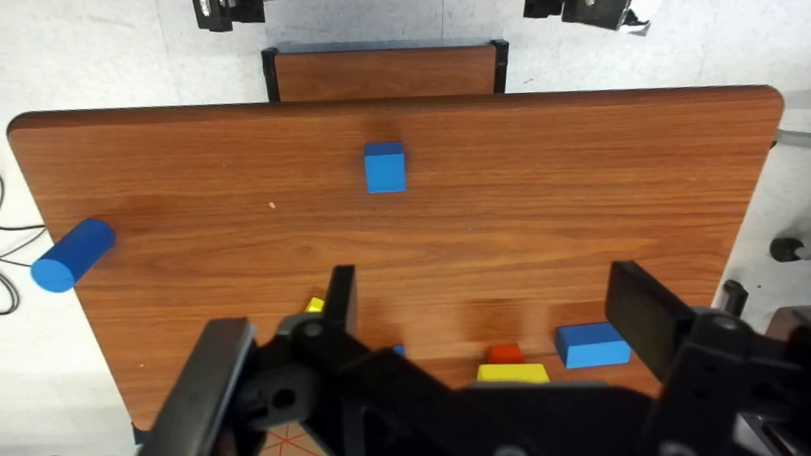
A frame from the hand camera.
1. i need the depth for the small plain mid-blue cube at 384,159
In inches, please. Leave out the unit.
13.0
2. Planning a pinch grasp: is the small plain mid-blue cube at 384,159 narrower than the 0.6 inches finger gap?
no
